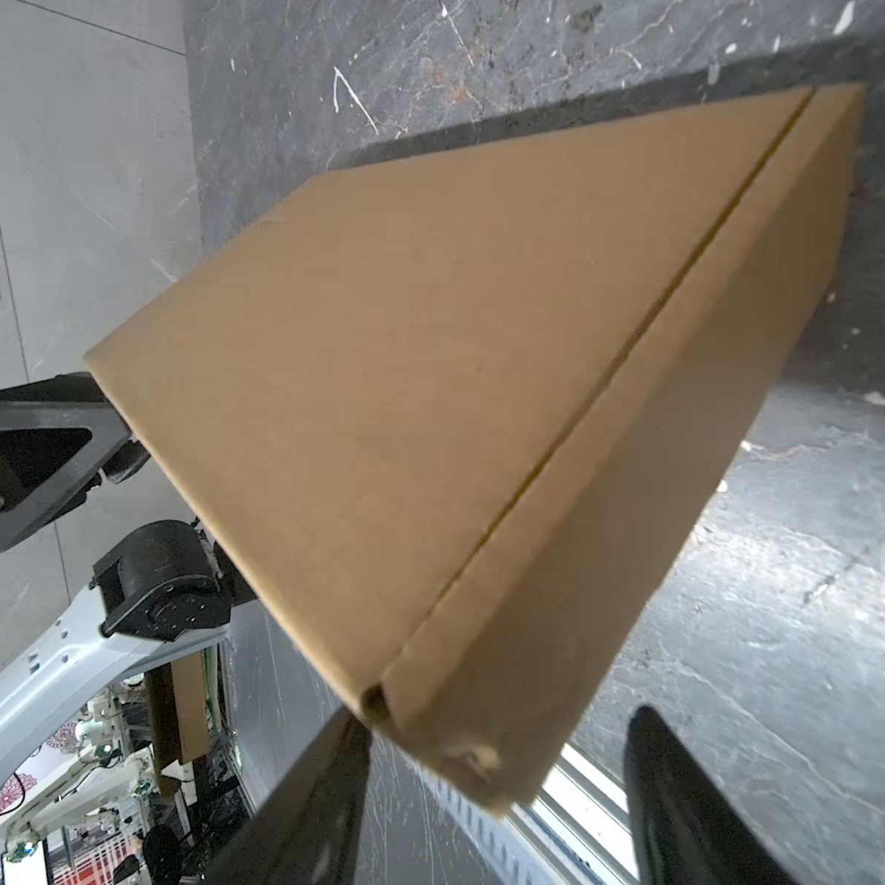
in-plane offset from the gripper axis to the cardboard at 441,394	Left by 1.0 cm, up by 5.1 cm
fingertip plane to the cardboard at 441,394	3.1 cm
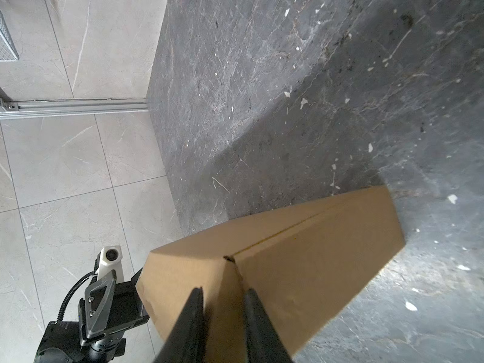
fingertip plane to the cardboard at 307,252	2.8 cm
